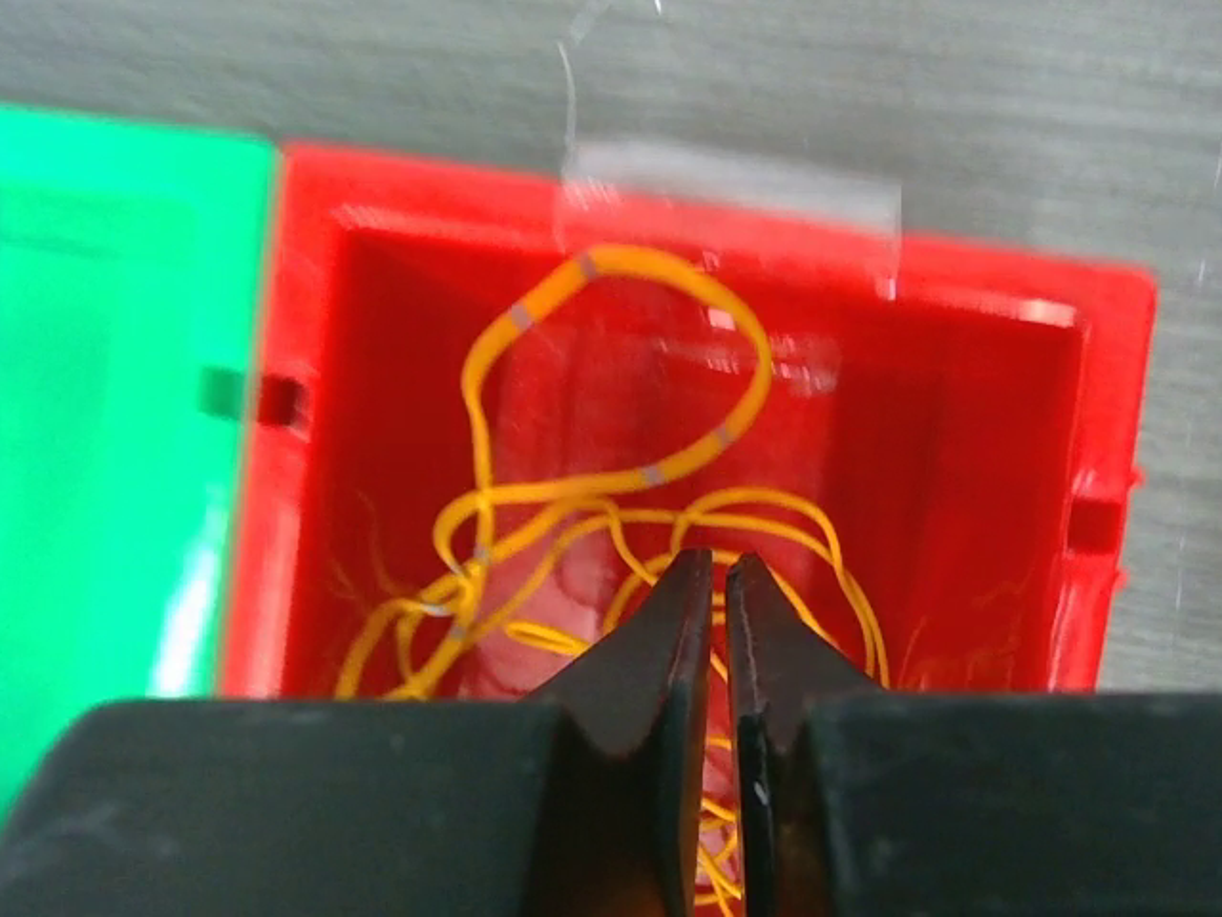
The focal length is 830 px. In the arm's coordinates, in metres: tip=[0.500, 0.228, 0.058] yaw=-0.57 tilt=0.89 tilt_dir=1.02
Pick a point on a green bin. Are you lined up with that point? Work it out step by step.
Green bin: at (96, 495)
Going straight down, the gripper lands at: (721, 550)
Offset right in the image ~ -0.146 m
Offset up in the image ~ 0.012 m
Image right, in the arm's axes = (cos(yaw), sin(yaw)) = (cos(-0.57), sin(-0.57)) = (0.842, -0.540)
Image up, in the arm's axes = (-sin(yaw), cos(yaw)) = (0.540, 0.842)
Move = offset right * image right + offset up * image up = -0.146 * (0.842, -0.540) + 0.012 * (0.540, 0.842) = (-0.116, 0.089) m
Goal = tip + move = (0.500, 0.228) + (-0.116, 0.089) = (0.384, 0.317) m
Length of the move = sqrt((-0.116)**2 + 0.089**2) = 0.146 m
Lined up (within 0.02 m)? 0.146 >= 0.02, so no
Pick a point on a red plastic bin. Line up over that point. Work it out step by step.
Red plastic bin: at (946, 425)
Going straight down, the gripper lands at: (721, 550)
Offset right in the image ~ 0.050 m
Offset up in the image ~ 0.028 m
Image right, in the arm's axes = (cos(yaw), sin(yaw)) = (cos(-0.57), sin(-0.57)) = (0.842, -0.540)
Image up, in the arm's axes = (-sin(yaw), cos(yaw)) = (0.540, 0.842)
Move = offset right * image right + offset up * image up = 0.050 * (0.842, -0.540) + 0.028 * (0.540, 0.842) = (0.057, -0.003) m
Goal = tip + move = (0.500, 0.228) + (0.057, -0.003) = (0.557, 0.225) m
Length of the move = sqrt(0.057**2 + (-0.003)**2) = 0.057 m
Already lined up (within 0.02 m)? 0.057 >= 0.02, so no
